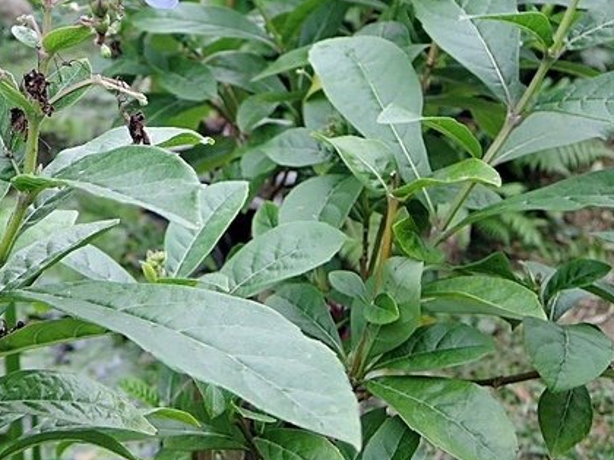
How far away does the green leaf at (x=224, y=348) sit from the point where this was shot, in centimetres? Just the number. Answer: 64.3
